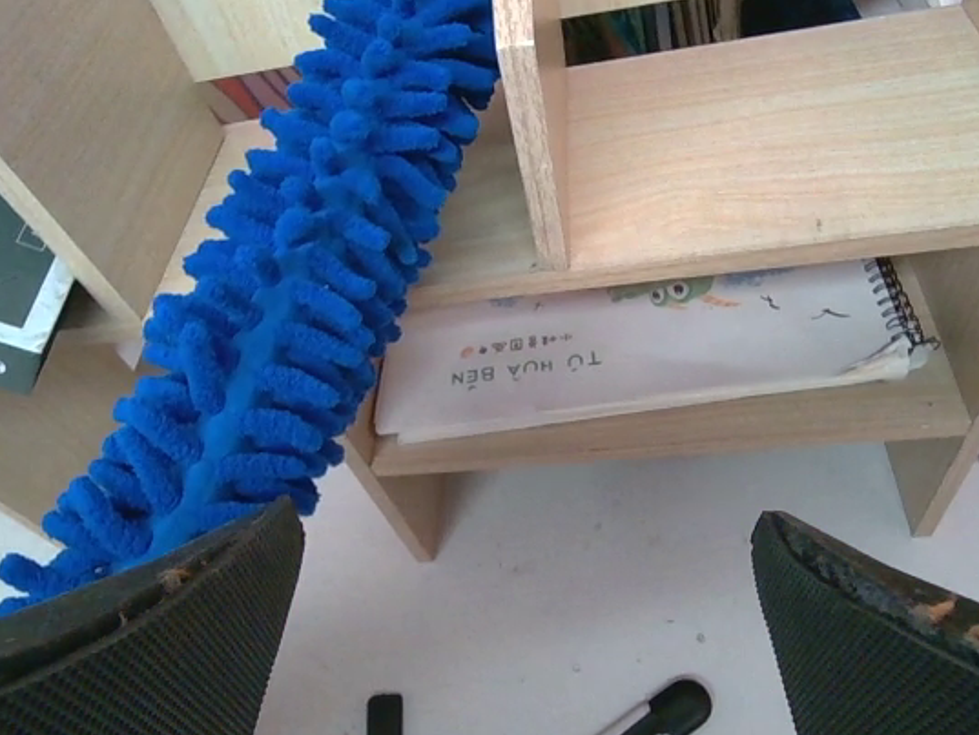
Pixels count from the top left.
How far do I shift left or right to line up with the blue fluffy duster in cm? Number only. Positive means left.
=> 10.4
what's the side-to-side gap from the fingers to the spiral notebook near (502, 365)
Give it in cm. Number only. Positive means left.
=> 1.8
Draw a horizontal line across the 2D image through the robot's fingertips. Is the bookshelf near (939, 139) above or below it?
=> above
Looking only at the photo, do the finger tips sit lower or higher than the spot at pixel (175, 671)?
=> higher
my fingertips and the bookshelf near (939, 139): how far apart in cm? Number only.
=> 24.6
